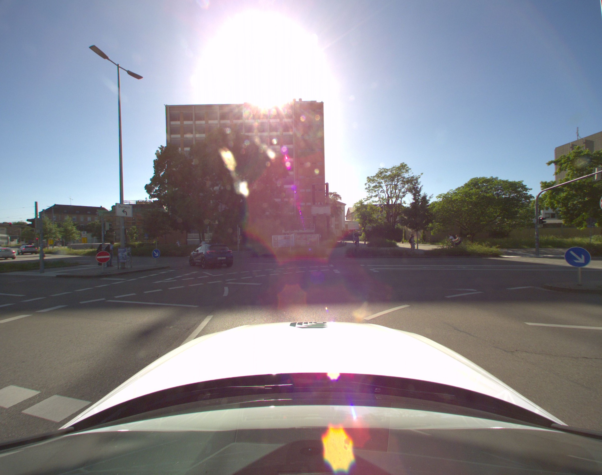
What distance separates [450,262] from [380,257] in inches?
248

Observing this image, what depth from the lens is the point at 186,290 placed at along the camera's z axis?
24.7 ft

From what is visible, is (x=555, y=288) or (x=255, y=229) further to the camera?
(x=255, y=229)

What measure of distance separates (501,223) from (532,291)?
27.0 metres

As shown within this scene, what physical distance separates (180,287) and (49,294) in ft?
12.6

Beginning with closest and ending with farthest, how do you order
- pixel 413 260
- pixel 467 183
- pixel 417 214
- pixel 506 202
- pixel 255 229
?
pixel 413 260 → pixel 417 214 → pixel 506 202 → pixel 467 183 → pixel 255 229

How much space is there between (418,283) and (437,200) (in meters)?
24.0

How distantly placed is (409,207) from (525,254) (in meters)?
10.1

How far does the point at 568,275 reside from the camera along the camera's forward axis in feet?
29.9

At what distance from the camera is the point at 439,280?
8.25 metres

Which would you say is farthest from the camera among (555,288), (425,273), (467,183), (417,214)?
(467,183)

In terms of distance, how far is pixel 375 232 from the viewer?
172ft

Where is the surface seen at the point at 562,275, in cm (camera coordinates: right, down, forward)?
(1025, 157, 898)

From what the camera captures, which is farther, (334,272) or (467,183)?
(467,183)

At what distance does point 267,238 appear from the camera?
40.4 metres

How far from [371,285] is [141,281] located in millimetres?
9412

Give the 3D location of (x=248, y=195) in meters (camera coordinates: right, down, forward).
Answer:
(-8.91, -6.39, 35.65)

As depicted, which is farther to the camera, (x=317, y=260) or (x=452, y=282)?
(x=317, y=260)

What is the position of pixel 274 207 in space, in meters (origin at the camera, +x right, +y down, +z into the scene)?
(-5.47, -5.04, 40.38)

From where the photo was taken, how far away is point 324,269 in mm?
12241

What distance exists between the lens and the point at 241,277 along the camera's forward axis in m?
9.95

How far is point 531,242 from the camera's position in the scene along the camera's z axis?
24.7m

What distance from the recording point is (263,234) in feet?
133
